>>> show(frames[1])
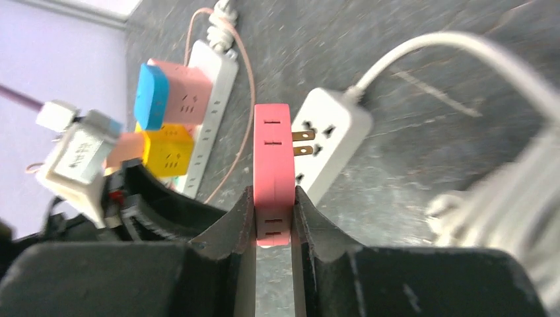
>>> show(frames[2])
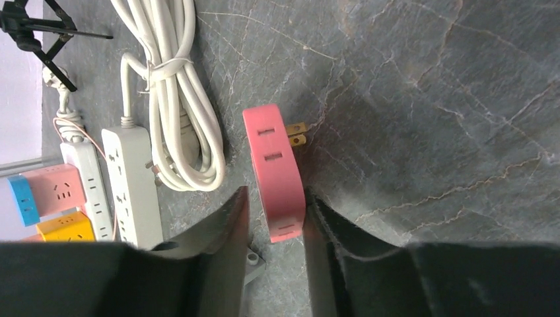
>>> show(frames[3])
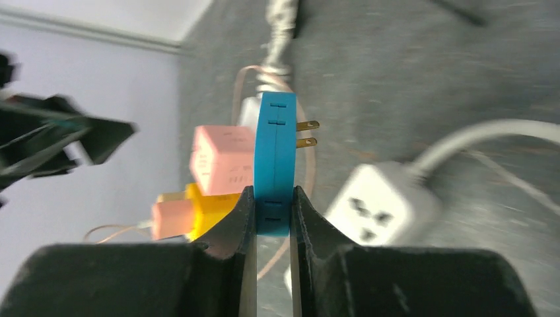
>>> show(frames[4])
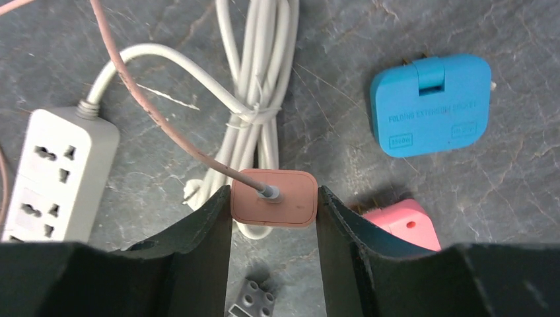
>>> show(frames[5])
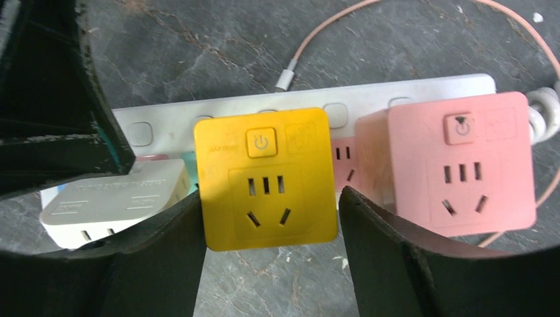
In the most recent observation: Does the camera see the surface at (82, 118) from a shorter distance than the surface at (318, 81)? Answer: yes
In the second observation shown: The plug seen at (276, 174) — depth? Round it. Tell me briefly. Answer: Close to 12 centimetres.
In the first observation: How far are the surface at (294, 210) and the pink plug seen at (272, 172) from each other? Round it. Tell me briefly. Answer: Approximately 2 centimetres.
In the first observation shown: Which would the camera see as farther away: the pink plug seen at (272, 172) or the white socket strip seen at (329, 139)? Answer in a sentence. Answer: The white socket strip lies farther out.
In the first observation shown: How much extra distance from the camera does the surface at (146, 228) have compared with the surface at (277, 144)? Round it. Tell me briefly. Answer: by 8 centimetres
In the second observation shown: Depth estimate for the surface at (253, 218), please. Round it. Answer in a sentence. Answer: It's about 21 centimetres away.
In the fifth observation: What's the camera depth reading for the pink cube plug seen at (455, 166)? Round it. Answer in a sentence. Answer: It's roughly 12 centimetres from the lens.
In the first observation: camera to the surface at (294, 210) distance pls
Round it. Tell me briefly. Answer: 12 centimetres, roughly.
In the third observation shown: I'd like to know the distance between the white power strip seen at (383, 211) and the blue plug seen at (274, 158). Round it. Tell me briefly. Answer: About 11 centimetres.
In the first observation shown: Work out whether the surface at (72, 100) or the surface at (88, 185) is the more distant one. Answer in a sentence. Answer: The surface at (72, 100) is further away.
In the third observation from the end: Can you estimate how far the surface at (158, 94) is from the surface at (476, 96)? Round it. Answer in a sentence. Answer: They're about 79 centimetres apart.
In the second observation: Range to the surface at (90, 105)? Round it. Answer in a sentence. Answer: The depth is 41 centimetres.
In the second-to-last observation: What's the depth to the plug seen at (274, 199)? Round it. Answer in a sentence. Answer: The plug seen at (274, 199) sits about 13 centimetres away.
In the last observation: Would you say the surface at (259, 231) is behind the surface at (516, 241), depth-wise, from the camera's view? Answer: no
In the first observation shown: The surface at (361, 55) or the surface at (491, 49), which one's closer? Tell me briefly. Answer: Going with the surface at (491, 49).
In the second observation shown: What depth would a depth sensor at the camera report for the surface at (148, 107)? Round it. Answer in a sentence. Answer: The camera is 29 centimetres from the surface at (148, 107).
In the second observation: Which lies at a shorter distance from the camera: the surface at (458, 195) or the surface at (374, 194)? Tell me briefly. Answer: Should be the surface at (458, 195).
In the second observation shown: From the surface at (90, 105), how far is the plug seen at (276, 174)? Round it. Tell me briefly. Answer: About 41 centimetres.
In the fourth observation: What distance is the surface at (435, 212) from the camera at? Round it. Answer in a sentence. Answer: I'd estimate 21 centimetres.
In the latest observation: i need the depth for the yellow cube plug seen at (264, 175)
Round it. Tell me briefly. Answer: 12 centimetres or so.
